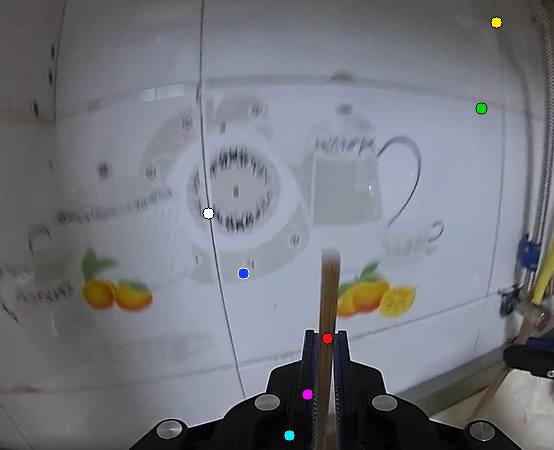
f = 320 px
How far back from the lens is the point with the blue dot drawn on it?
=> It's about 0.266 m away.
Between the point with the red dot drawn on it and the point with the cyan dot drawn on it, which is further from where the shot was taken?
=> The point with the red dot drawn on it is the farther one.
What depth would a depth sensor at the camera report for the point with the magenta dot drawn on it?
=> Somewhere near 0.080 m.
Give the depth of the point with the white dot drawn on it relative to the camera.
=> 0.248 m from the camera.
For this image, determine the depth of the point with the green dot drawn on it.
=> It's roughly 0.281 m from the lens.
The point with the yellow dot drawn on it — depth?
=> Close to 0.260 m.
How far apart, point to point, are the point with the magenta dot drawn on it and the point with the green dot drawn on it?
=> That's roughly 0.346 m.
